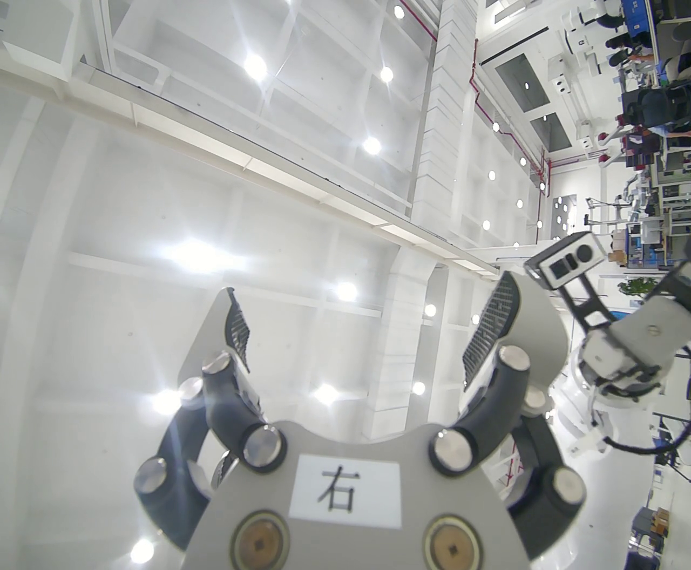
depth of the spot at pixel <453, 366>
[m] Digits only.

4.378

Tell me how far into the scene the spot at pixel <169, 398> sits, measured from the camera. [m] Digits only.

1.934

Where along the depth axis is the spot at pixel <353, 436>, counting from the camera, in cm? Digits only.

315.4

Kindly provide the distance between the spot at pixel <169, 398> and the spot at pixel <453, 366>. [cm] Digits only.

416.0

